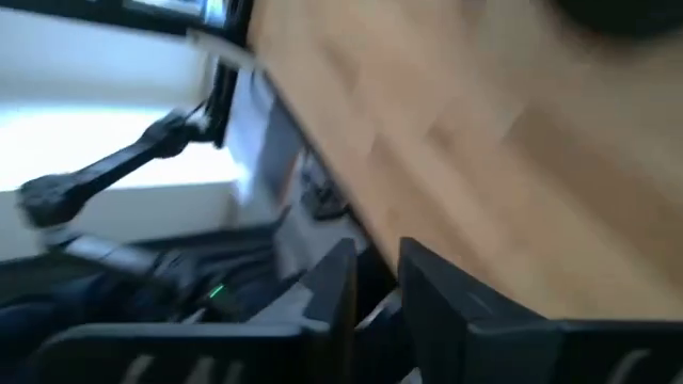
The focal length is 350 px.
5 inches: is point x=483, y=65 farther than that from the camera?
yes

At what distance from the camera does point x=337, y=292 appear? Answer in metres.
about 0.069 metres

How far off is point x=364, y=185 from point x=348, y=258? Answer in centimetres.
about 34.6 centimetres

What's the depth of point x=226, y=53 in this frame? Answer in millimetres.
about 644 millimetres

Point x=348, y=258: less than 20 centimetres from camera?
yes

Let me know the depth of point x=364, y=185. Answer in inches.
about 17.0 inches

